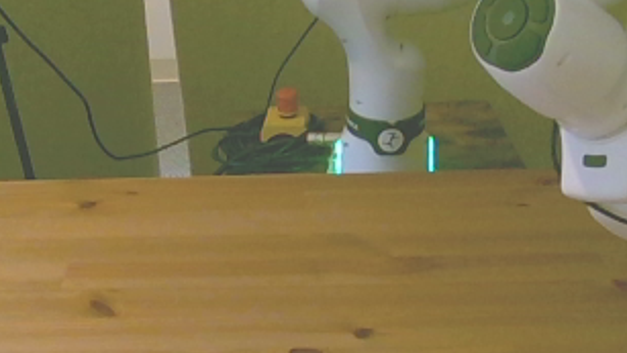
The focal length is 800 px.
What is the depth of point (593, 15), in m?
0.56
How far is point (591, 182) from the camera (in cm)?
65.3
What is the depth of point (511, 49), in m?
0.56
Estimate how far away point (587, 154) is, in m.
0.66
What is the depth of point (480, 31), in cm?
58.5
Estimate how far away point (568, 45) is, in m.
0.56
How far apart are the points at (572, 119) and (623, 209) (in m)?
0.10
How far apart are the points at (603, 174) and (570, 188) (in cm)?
3.2
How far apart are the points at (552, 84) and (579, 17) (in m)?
0.05
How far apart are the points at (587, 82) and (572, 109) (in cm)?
2.7
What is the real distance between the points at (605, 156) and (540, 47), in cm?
13.8
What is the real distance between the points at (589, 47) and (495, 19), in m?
0.07
